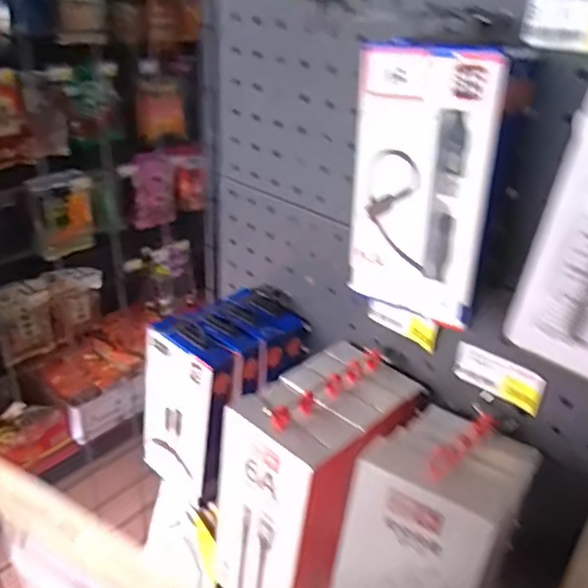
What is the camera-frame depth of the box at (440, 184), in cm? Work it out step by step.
Edge pixels: (465, 46), (445, 327)
Real size across the view: about 17.0 cm
Size in the image = sqrt((465 - 445)^2 + (327 - 46)^2) = 282 px
Focal length: about 590 px
Distance = focal length * real size / size in the image = 590 * 17.0 / 282 = 35.6 cm
